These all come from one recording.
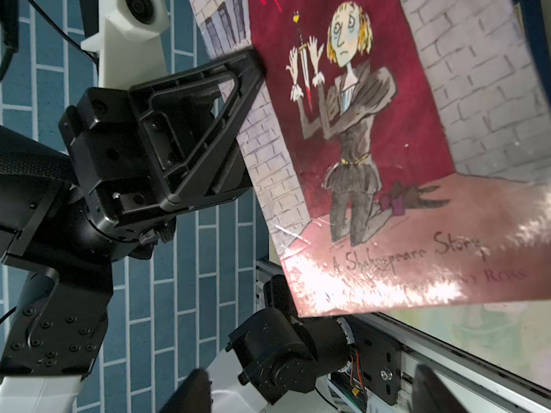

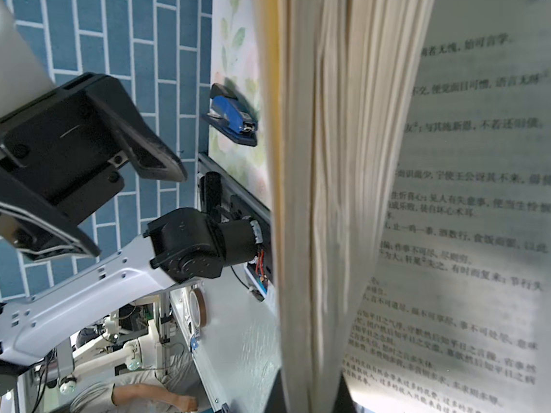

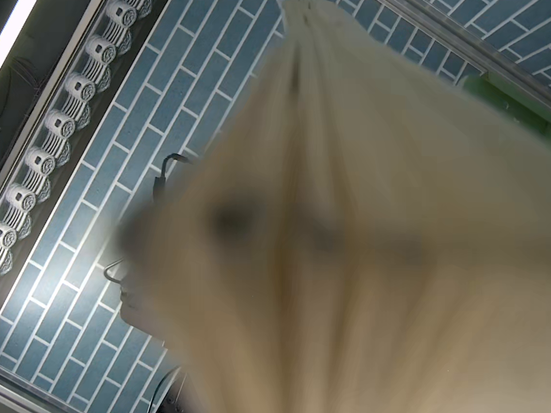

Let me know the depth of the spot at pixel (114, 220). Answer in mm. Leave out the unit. 688
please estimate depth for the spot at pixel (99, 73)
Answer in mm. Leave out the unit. 668
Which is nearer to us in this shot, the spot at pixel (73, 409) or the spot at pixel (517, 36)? spot at pixel (517, 36)
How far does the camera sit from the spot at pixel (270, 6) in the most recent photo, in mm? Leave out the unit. 645
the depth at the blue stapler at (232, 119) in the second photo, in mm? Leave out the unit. 503
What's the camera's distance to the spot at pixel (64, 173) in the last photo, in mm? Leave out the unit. 686
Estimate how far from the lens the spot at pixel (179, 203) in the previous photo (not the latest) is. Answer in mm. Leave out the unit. 776
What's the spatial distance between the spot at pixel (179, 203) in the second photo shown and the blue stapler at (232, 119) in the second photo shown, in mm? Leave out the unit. 335
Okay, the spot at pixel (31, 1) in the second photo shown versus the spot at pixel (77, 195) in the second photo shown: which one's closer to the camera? spot at pixel (77, 195) in the second photo shown
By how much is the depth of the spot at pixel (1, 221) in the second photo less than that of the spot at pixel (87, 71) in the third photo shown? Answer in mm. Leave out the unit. 495
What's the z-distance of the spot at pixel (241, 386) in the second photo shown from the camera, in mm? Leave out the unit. 659
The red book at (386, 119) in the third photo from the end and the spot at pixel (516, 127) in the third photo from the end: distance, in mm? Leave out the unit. 41
